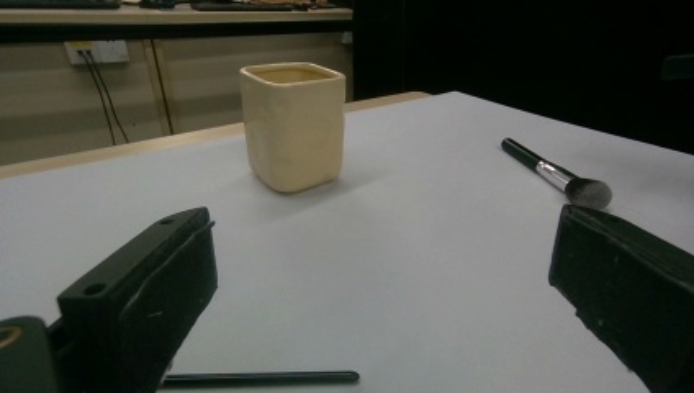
[request] For someone facing the lens head-on, which arm, right or left, would have to reach across their body to touch the black makeup brush at (588, 192)?
[reply] Right
[request] A sideways reach starts at the black makeup brush at (588, 192) and ends at the cream square cup at (292, 92). Which image direction is that, left or right?
[reply] Left
